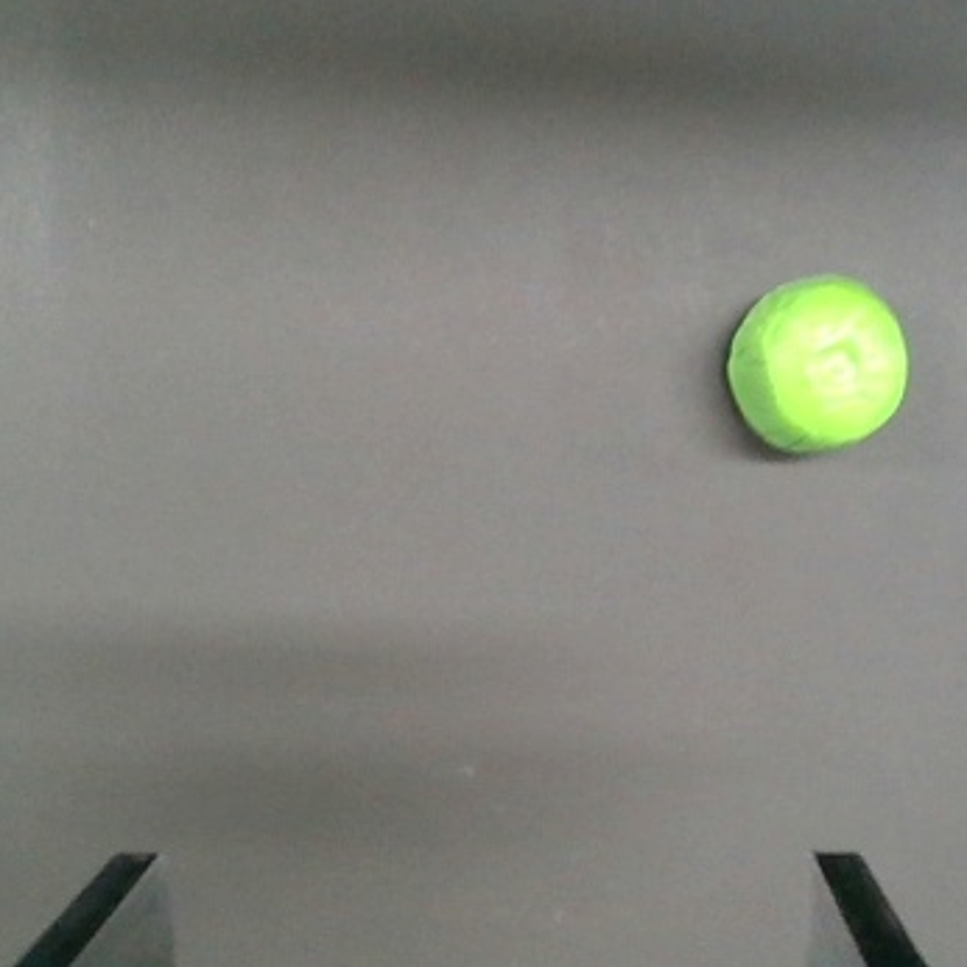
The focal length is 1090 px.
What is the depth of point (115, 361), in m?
0.495
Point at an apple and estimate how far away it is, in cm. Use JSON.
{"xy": [820, 367], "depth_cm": 43.0}
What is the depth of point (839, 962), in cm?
13.0
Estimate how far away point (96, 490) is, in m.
0.502
